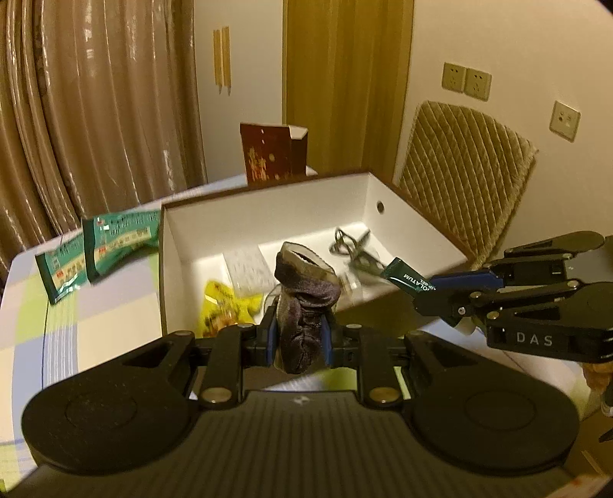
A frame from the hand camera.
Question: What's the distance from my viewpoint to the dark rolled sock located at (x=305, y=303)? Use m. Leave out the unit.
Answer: 0.127

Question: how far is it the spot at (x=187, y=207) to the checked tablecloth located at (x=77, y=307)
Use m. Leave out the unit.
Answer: 0.250

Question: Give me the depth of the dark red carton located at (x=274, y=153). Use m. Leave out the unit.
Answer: 0.499

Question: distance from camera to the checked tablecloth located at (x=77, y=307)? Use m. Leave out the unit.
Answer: 0.341

